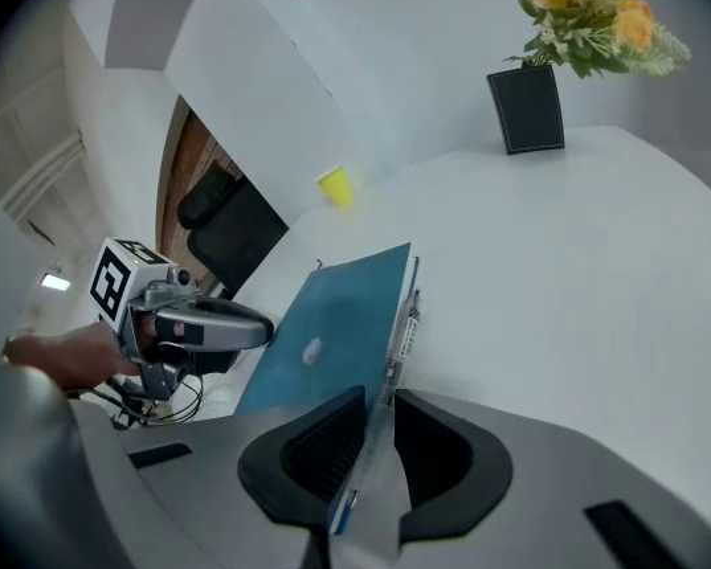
Of the two, point [482, 371] and the pen @ [409, 326], the one nearest the camera is point [482, 371].
From the viewpoint of this photo, point [350, 114] is 35.0 cm away.
From the viewpoint of this photo, point [415, 150] is 36.4 cm away.
The range from the camera to point [313, 420] is 7.1 cm.
The distance from the camera to point [241, 388] is 20.8 cm.
Along the viewing axis, point [276, 269] lies beyond point [303, 387] by 25.4 cm.
A string stretched from point [303, 387] to the pen @ [409, 326] would measure 9.5 cm.
